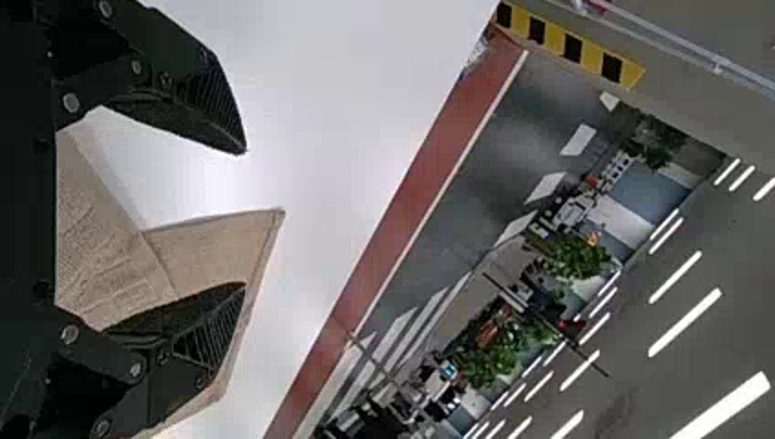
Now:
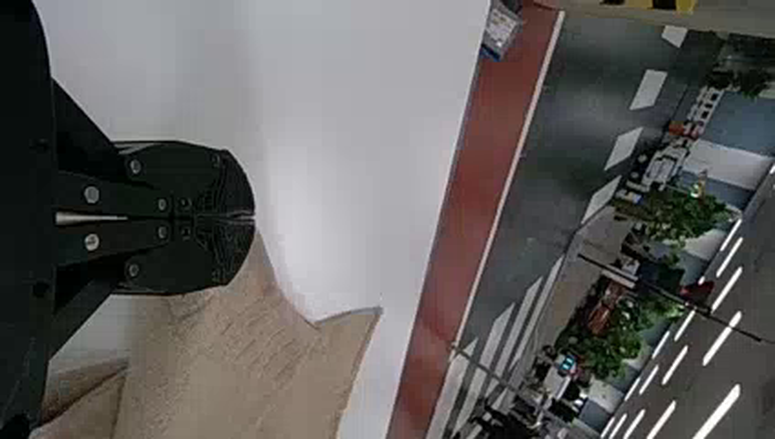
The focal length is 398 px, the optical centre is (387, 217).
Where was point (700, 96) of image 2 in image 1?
[616, 158]
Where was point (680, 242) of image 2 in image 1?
[569, 281]
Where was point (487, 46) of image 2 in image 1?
hidden
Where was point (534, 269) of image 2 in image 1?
[442, 279]
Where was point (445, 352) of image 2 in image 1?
[342, 340]
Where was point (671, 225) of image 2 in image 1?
[566, 265]
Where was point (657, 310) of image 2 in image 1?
[536, 336]
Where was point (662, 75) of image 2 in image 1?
[592, 132]
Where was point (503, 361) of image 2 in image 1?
[394, 358]
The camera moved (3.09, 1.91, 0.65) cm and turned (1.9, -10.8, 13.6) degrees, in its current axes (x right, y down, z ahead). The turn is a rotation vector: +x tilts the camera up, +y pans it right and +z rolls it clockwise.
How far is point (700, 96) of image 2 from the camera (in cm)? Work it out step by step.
Match in image 1: (616, 158)
Lens distortion: small
Corrected for the turn = (616, 158) rotated by (-1.9, 10.8, -13.6) degrees = (704, 96)
Shift in x = 704 - 700 = 4 px, too small to triangulate
Estimated depth ≈ 1200.8 cm
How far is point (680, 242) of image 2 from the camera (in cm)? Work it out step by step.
Match in image 1: (569, 281)
Lens distortion: small
Corrected for the turn = (569, 281) rotated by (-1.9, 10.8, -13.6) degrees = (684, 243)
Shift in x = 684 - 680 = 4 px, too small to triangulate
Estimated depth ≈ 774.0 cm
